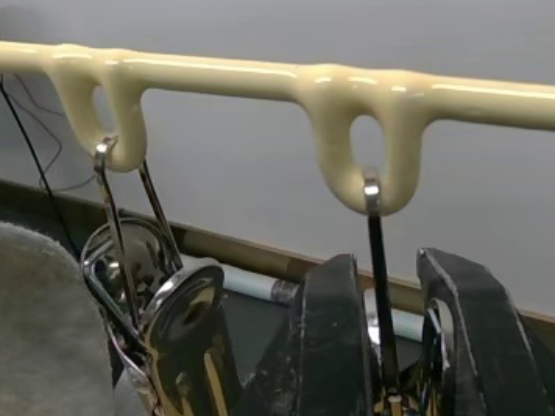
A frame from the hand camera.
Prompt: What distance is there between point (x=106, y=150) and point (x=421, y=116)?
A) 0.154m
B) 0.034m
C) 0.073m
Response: C

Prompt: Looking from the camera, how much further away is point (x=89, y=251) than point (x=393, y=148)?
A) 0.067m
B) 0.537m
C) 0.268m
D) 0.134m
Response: A

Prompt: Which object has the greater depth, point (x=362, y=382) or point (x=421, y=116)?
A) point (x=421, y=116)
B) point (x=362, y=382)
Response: A

